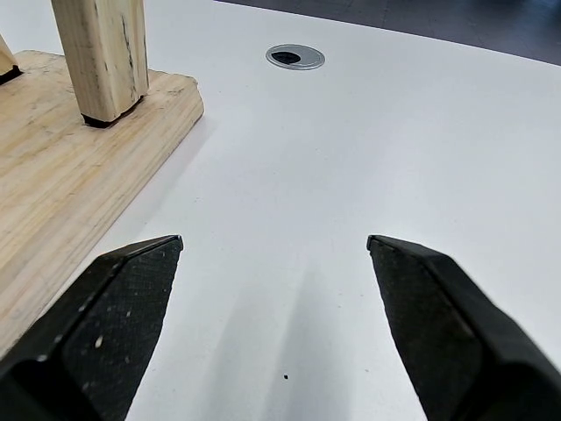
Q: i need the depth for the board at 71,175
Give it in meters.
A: 0.126 m
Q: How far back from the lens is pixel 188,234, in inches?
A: 5.5 in
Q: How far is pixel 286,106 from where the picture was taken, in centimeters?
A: 21.8 cm
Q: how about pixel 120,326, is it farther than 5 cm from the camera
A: yes
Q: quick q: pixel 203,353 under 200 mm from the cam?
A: yes
